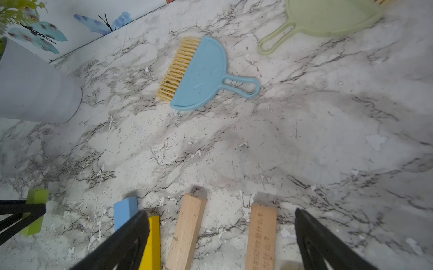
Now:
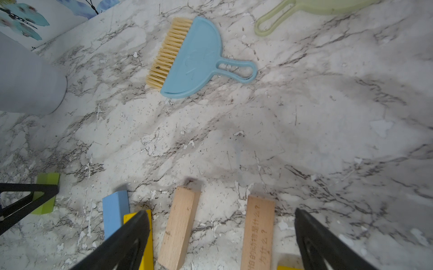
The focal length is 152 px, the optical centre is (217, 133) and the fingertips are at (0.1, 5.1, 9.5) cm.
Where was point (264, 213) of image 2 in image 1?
[267, 220]
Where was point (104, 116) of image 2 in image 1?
[116, 126]
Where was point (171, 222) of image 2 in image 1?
[179, 228]
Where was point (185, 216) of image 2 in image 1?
[192, 222]
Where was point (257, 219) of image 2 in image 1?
[260, 227]
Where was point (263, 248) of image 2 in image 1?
[266, 255]
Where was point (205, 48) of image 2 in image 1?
[212, 65]
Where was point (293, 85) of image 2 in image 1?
[294, 101]
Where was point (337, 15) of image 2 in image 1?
[334, 38]
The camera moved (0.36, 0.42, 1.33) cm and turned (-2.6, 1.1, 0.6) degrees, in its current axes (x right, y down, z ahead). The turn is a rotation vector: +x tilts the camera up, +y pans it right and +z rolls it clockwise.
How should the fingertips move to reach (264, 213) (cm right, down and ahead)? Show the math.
In image 1: (267, 220)
Lens distortion: small
Corrected for the turn = (267, 220) rotated by (2.6, -1.1, -0.6) degrees = (263, 210)
Parallax in y = 210 - 213 = -3 px, too small to triangulate
Depth by eye ≈ 13.8 cm
Right of the camera ≈ 4.3 cm
Down from the camera ≈ 6.7 cm
From the fingertips = (right, down, depth) - fingertips = (4.3, 6.7, 13.8) - (0.1, 5.1, 9.5) = (4.2, 1.6, 4.3) cm
Between the fingers? no
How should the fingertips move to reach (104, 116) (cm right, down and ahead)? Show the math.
In image 1: (116, 126)
Lens distortion: small
Corrected for the turn = (116, 126) rotated by (2.6, -1.1, -0.6) degrees = (111, 120)
Parallax in x = 111 - 104 = 7 px, too small to triangulate
Depth by eye ≈ 25.7 cm
Right of the camera ≈ -19.2 cm
Down from the camera ≈ -2.7 cm
From the fingertips = (right, down, depth) - fingertips = (-19.2, -2.7, 25.7) - (0.1, 5.1, 9.5) = (-19.3, -7.8, 16.2) cm
Between the fingers? no
